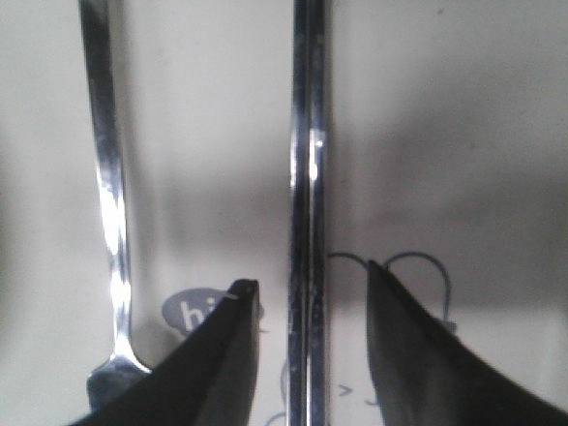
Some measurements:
Which direction in the picture, right or left, would the fork at (123, 370) travel if it were pushed directly toward the gripper?
[a] right
[b] left
=> a
For someone standing in front of the camera and facing it, is the fork at (123, 370) to their right or left?
[a] left
[b] right
=> b
